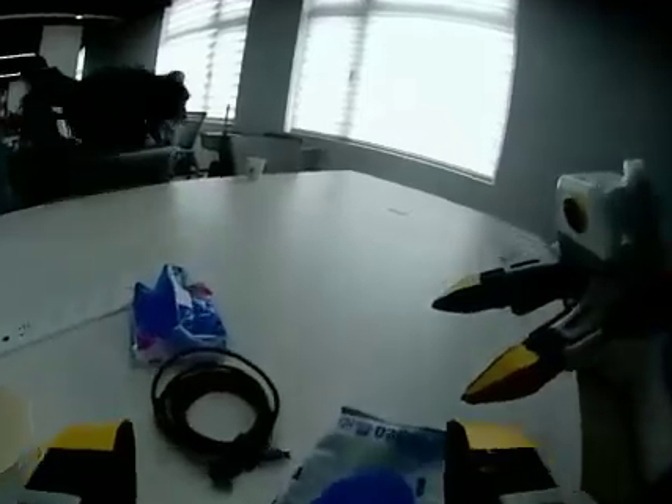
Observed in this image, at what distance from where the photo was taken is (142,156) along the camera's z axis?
3.336 feet

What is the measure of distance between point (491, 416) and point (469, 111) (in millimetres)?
2294

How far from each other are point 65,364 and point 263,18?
3637 mm

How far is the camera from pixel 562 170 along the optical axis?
1.746 metres

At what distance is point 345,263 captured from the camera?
619mm

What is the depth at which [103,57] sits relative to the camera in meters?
4.200

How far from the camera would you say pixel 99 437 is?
0.070 meters

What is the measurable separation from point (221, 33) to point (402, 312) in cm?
405.4

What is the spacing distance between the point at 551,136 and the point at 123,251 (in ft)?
7.538

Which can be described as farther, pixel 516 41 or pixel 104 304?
pixel 516 41

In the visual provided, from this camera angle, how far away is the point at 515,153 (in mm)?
1924

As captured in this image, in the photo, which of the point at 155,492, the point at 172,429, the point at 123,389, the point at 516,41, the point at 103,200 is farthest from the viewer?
the point at 516,41

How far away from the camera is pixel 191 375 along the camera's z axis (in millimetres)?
282

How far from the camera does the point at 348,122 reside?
2685 mm

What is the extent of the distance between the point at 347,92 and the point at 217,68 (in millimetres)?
1805

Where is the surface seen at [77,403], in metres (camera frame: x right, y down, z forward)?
(-0.237, 0.140, 0.217)

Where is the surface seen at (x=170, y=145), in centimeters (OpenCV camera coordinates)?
(-62.9, -42.1, 113.5)

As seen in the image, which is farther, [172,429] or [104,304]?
[104,304]

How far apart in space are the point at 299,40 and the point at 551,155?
236.7 centimetres

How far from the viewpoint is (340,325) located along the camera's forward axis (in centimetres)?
43.4

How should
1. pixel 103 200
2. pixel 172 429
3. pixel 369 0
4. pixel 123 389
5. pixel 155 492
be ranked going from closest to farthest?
pixel 155 492 → pixel 172 429 → pixel 123 389 → pixel 103 200 → pixel 369 0

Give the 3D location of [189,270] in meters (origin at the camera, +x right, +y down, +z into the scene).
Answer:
(-0.232, 0.028, 0.495)

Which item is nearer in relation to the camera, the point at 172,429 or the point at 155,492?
the point at 155,492
